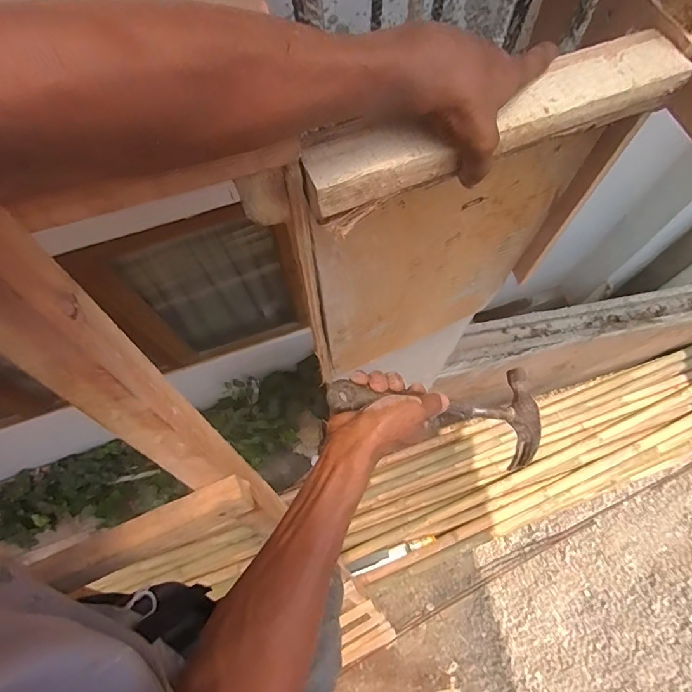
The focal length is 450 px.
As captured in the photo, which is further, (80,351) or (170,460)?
(170,460)

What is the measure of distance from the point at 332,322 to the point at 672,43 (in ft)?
1.408

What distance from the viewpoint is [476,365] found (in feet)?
8.134

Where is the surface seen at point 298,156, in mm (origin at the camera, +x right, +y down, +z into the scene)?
(-33, -132, 310)

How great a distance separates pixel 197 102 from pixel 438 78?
0.465 feet

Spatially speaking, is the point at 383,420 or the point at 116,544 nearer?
the point at 383,420

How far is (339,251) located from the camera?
451 mm

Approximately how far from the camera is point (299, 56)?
0.693 ft

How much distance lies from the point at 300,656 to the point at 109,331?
27.5 centimetres

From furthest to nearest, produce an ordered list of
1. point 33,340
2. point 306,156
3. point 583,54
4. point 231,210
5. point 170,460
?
point 231,210, point 170,460, point 583,54, point 306,156, point 33,340

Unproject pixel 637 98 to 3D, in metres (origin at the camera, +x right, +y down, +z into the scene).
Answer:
(0.225, -0.191, 0.340)

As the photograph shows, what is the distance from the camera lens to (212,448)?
0.482m

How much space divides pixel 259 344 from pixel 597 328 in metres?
2.026

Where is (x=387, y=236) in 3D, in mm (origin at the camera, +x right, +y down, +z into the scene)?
(43, -112, 460)

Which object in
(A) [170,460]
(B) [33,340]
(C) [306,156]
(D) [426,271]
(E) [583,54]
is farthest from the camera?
(D) [426,271]

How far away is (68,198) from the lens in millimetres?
277

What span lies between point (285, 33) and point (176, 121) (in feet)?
0.224

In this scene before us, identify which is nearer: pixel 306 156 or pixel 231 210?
pixel 306 156

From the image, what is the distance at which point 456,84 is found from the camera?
10.17 inches

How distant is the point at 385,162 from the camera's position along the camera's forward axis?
30.5cm

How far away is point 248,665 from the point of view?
0.315m

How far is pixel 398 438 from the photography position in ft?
1.308

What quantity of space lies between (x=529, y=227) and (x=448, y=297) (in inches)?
6.40
